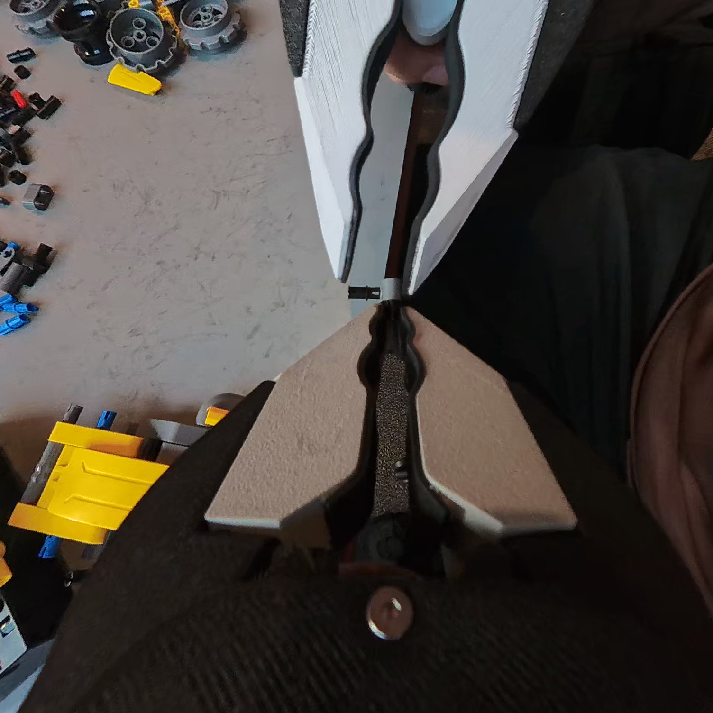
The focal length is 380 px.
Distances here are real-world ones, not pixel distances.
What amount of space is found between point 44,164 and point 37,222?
41mm

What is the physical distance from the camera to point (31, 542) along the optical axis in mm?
174

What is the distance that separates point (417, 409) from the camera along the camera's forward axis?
0.087 m

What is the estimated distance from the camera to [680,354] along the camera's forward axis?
0.646 ft

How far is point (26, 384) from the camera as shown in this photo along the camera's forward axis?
207 mm

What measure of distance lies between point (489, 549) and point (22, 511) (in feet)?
0.603

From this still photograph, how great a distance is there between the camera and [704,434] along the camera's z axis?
0.170m

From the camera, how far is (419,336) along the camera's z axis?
11.1cm

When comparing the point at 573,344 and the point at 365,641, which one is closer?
the point at 365,641

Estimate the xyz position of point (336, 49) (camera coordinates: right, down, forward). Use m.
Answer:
(-0.005, -0.091, 0.112)

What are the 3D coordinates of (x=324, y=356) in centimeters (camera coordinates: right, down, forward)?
(-0.7, 0.0, 10.5)

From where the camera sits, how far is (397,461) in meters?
0.167

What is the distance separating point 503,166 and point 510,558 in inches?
12.52

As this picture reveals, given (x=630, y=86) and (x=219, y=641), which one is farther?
(x=630, y=86)

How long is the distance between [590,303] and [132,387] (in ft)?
0.932

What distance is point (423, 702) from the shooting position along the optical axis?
0.043 m

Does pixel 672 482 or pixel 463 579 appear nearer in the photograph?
pixel 463 579
